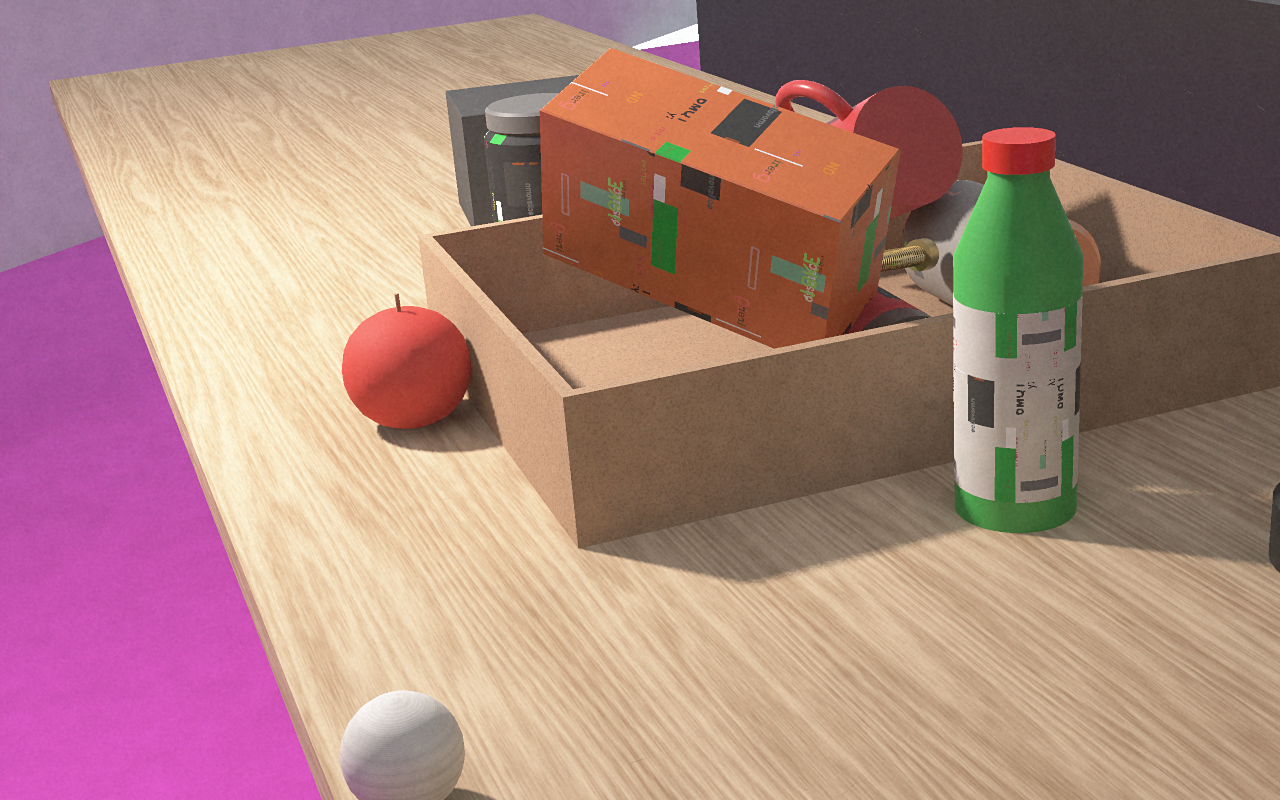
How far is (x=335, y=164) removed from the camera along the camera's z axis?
59.31 inches

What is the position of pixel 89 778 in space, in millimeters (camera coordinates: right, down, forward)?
(-581, 400, 1700)

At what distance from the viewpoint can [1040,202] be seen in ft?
2.215

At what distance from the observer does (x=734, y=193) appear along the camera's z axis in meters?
0.771

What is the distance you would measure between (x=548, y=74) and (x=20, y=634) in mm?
955

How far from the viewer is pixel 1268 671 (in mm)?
602

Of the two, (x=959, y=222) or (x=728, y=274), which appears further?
(x=959, y=222)

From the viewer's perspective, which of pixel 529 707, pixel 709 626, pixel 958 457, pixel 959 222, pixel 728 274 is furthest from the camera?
pixel 959 222

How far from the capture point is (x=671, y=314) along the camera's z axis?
40.33 inches

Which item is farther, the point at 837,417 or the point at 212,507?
the point at 212,507

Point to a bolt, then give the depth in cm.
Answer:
[912, 256], 92.0 cm

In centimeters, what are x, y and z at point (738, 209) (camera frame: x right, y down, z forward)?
(4.7, -9.2, 77.6)

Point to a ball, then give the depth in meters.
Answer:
[402, 749], 0.538 meters

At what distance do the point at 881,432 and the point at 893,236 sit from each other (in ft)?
1.098

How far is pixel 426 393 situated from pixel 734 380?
0.649ft

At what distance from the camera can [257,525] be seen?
31.05 inches

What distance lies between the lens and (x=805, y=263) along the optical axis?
775 millimetres

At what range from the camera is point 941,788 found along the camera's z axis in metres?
0.551

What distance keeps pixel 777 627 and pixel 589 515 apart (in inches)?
4.60
